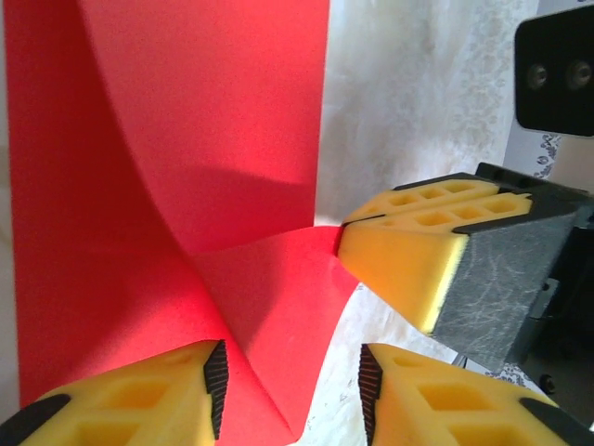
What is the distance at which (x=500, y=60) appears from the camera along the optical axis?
0.385 m

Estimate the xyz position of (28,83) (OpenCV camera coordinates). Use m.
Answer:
(-0.050, -0.027, 0.069)

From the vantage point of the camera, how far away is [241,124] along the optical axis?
0.115 m

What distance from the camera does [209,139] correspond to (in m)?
0.106

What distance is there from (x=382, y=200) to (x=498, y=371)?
0.073 meters

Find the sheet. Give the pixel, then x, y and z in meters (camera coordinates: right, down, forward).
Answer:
(186, 138), at (-0.029, -0.024, 0.100)

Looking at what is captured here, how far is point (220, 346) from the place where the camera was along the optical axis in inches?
3.44

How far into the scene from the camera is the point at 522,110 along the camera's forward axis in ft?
0.504

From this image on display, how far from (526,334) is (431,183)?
66 millimetres

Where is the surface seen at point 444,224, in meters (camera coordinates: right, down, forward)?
(0.049, -0.001, 0.116)

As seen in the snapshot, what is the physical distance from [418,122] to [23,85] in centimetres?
21.4

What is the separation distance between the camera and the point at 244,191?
0.400ft

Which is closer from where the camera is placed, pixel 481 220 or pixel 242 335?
pixel 481 220

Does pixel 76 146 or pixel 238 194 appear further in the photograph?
pixel 238 194

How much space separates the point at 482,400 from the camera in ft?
0.211

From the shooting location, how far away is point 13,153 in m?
0.070

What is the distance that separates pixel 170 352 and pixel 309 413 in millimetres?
143

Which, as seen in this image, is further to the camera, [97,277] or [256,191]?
[256,191]
